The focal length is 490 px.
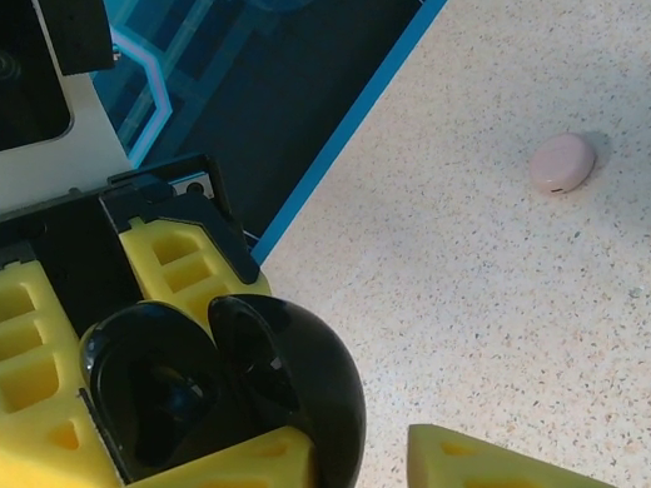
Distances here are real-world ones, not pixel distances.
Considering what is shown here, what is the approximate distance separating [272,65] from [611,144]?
1.544 ft

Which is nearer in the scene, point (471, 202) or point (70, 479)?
point (70, 479)

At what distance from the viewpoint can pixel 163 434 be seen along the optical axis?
84 millimetres

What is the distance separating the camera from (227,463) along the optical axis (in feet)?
0.239

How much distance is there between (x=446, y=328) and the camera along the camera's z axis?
39.9 cm

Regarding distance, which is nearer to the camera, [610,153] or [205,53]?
[610,153]

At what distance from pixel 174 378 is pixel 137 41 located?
25.17 inches

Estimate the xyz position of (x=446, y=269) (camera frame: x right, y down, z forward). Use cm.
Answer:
(10.8, 2.3, 43.0)

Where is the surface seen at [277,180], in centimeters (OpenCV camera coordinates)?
(-7.3, -9.6, 76.1)

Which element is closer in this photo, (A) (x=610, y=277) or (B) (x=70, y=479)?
(B) (x=70, y=479)

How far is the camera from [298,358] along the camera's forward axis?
0.079m

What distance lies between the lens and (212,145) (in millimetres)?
708

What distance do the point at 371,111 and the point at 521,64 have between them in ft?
0.767

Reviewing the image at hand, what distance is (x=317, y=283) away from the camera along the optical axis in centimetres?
58.3

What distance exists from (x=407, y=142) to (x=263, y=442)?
1.714 feet

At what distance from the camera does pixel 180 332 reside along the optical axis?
0.086 metres

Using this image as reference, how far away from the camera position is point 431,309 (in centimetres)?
42.3

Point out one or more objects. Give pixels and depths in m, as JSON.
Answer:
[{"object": "pale pink case", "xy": [562, 163], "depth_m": 0.360}, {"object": "domed lid", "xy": [317, 399], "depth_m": 0.077}]
